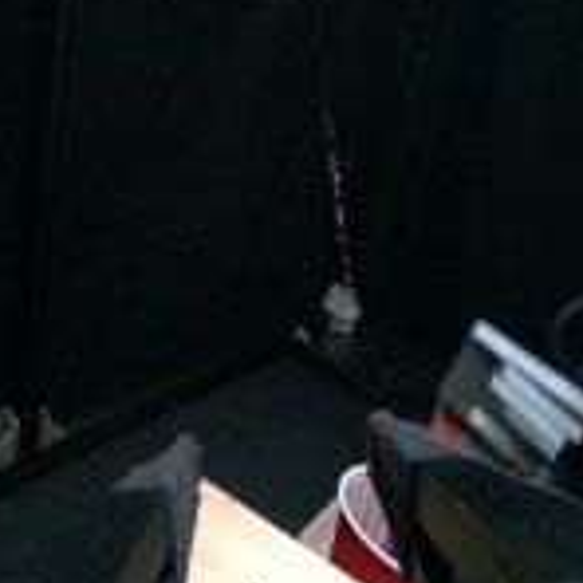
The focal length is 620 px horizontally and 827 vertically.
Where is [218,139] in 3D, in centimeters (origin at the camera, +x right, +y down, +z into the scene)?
(-6.1, -9.4, 52.2)

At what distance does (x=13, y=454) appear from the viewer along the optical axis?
16.38 inches

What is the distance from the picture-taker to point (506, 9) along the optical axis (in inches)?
28.14

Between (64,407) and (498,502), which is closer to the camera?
(498,502)

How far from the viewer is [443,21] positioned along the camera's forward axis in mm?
744

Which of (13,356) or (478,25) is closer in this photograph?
(13,356)

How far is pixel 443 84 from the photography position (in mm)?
753

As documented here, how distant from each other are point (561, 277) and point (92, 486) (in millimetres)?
548

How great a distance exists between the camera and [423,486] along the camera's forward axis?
0.370 feet

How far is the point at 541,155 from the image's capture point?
71.6 cm

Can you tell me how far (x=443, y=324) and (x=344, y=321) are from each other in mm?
126

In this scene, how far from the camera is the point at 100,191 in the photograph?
0.429 metres

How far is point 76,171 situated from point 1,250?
0.063 meters

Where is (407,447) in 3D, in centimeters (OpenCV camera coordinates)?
(2.3, 2.3, 12.3)

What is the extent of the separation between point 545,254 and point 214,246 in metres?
0.401

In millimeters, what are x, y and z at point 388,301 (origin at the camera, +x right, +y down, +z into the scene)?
(126, 11, 813)

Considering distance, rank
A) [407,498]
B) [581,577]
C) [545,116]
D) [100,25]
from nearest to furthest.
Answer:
[581,577] < [407,498] < [100,25] < [545,116]

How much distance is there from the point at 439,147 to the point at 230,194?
31.7cm

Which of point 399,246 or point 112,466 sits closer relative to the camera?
point 112,466

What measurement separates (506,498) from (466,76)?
0.698m

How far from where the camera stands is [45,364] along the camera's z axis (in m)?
0.426

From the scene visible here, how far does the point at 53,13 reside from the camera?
358 millimetres

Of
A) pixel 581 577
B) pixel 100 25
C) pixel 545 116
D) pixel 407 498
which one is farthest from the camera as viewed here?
pixel 545 116
